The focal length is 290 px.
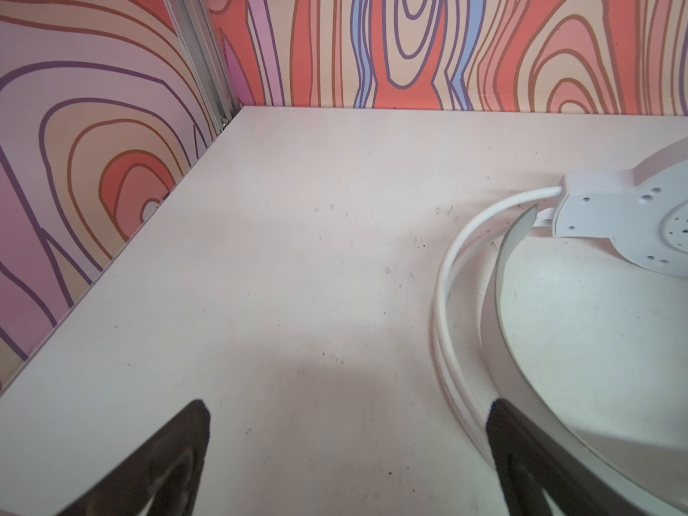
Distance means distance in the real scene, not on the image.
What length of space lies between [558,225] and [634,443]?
12.0 centimetres

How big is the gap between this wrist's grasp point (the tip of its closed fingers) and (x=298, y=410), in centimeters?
8.1

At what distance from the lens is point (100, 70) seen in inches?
11.18

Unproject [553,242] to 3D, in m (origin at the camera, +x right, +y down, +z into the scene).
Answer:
(0.163, -0.012, 0.221)

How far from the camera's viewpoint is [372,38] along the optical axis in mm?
358

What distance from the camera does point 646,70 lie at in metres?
0.32

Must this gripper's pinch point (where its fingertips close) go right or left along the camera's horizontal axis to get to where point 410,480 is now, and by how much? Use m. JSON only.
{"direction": "right", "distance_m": 0.032}

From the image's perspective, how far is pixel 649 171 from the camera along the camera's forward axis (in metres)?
0.16

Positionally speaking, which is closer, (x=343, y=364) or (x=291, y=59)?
(x=343, y=364)

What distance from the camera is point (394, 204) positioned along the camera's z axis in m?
0.26

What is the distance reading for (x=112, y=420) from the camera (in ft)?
0.56

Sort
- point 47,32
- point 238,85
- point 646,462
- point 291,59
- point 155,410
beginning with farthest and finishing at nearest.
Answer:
point 238,85 → point 291,59 → point 47,32 → point 155,410 → point 646,462

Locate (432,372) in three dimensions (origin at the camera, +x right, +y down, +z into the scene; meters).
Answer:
(0.053, 0.063, 0.171)

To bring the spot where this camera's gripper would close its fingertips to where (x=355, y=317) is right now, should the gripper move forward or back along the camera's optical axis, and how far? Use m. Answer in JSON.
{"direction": "forward", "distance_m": 0.102}

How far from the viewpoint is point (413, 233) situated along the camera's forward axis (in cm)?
24.0

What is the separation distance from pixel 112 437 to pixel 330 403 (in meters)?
0.12

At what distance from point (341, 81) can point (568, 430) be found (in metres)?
0.42

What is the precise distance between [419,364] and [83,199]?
33.7 centimetres

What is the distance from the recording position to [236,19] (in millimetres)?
375

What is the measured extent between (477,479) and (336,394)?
79mm

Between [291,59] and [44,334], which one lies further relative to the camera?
[291,59]

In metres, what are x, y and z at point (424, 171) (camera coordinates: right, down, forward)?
(0.081, -0.081, 0.288)

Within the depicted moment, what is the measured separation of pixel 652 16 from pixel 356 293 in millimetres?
418

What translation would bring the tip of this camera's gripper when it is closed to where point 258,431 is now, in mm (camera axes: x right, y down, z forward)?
(-47, 40, 65)

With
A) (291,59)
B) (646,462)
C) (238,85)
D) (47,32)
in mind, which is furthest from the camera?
(238,85)

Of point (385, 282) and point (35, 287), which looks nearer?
point (385, 282)

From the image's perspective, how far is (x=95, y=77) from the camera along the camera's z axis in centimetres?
28.0
